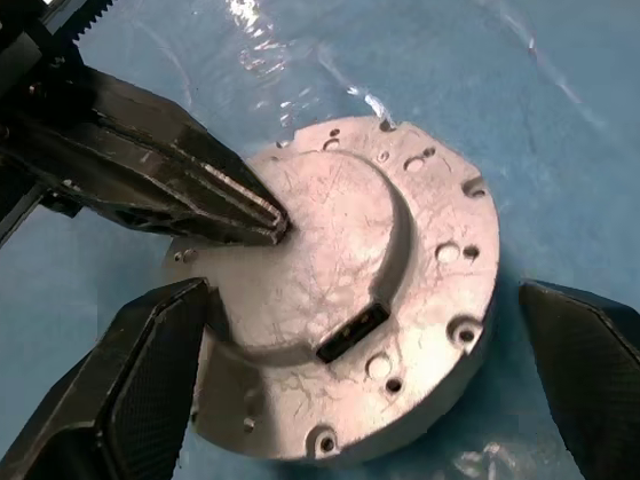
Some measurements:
Input: Find the real distance, not the image one, between the surface at <402, 384> and the surface at <610, 311>. [inches] Format: JSON
Output: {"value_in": 1.5}
Input: Find the real distance, not the image one, between the surface at <563, 230> and the surface at <378, 95>. [inches] Format: JSON
Output: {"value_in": 3.8}
Input: Find the real distance, not the image one, between the surface at <95, 130> and the surface at <419, 278>. [inches] Format: JSON
Output: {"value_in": 3.3}
Input: Tell me the distance from the camera to the surface at <95, 130>. [inches] Format: JSON
Output: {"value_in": 4.2}
